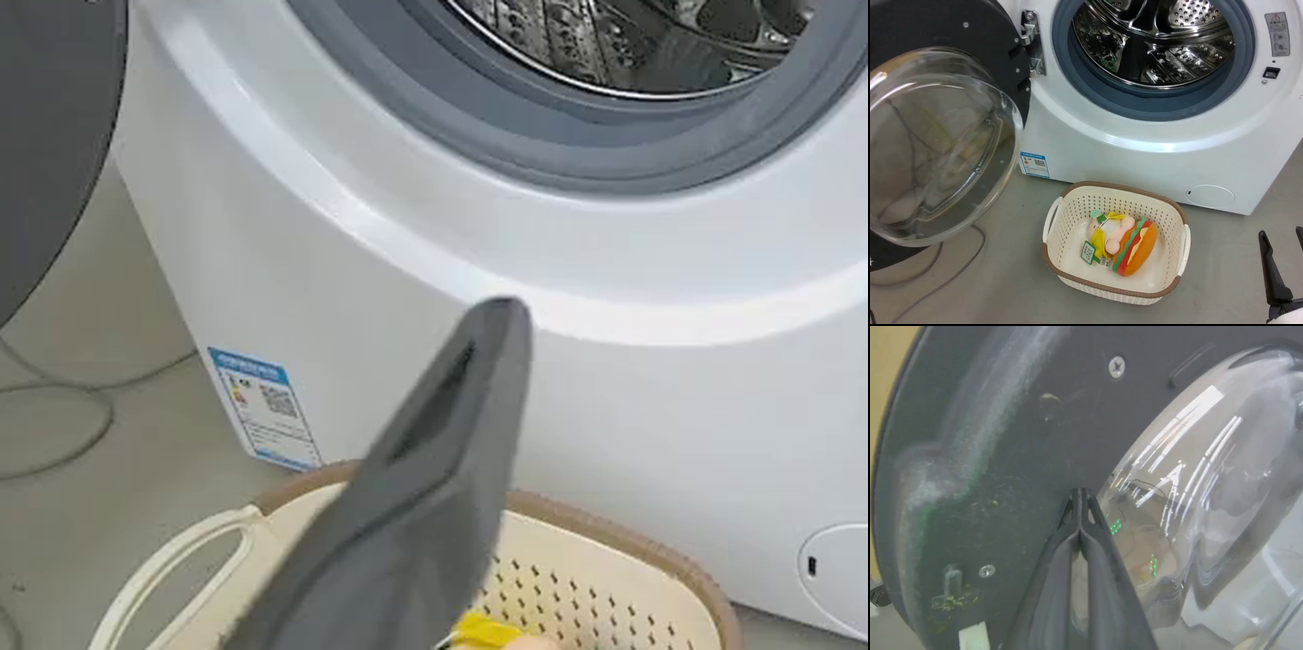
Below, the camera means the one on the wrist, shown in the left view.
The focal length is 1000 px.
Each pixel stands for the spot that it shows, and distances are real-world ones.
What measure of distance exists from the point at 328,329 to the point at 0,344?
1.692 ft

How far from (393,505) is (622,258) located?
0.43 m

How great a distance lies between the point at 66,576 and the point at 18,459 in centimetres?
15.9

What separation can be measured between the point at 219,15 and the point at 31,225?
142mm

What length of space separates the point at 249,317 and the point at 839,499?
1.297 ft

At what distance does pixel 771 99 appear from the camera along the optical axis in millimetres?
405

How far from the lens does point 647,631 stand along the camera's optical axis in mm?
547

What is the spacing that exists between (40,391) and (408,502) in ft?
3.24

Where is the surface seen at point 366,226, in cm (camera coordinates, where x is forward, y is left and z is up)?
(59.2, 3.6, 5.7)

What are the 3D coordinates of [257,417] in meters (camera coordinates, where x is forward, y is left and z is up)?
(0.782, 0.121, -0.065)

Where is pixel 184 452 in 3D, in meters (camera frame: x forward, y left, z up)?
(0.904, 0.195, -0.101)

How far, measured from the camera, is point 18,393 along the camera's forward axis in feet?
3.35

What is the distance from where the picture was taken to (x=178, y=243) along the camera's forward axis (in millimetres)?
693

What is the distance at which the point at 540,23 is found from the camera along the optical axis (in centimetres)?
71.7

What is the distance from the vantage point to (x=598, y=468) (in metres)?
0.60

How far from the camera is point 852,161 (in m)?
0.40

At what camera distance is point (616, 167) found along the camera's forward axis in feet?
1.58

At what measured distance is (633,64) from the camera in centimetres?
76.2
